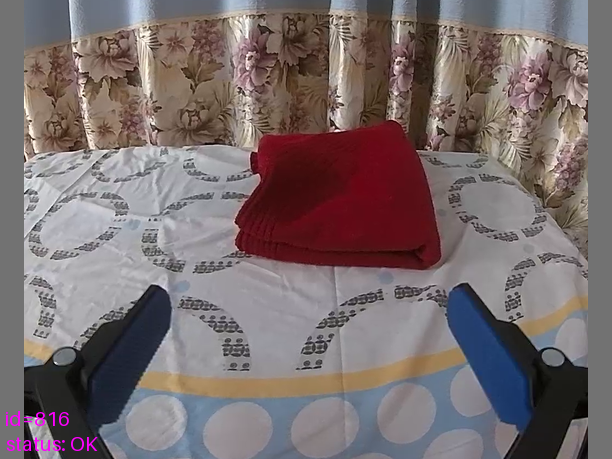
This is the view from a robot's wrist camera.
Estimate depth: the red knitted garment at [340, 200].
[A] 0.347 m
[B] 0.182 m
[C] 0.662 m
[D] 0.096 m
A
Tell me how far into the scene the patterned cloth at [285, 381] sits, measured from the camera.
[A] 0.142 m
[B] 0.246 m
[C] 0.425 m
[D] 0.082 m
B
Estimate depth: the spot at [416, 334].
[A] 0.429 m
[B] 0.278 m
B
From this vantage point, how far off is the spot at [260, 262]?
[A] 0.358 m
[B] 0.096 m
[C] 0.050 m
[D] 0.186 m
A
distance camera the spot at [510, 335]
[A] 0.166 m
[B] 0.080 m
B
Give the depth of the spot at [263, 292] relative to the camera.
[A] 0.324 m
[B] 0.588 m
A
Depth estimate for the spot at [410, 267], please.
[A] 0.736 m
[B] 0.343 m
B
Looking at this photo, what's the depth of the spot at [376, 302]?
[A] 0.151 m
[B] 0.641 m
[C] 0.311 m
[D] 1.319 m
C
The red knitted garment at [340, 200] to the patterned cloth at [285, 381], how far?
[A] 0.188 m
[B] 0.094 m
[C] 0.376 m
A
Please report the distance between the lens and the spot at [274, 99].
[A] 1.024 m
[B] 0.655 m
B
